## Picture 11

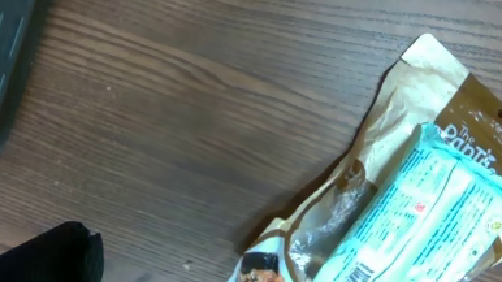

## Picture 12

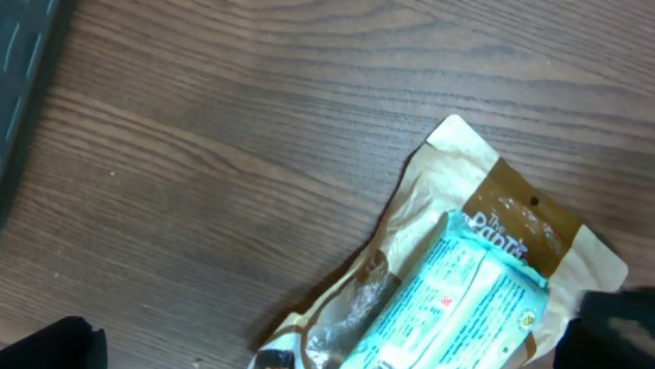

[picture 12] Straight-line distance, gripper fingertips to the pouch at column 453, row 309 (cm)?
17.9
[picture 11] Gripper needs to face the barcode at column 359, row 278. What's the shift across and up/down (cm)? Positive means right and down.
(3.8, 13.8)
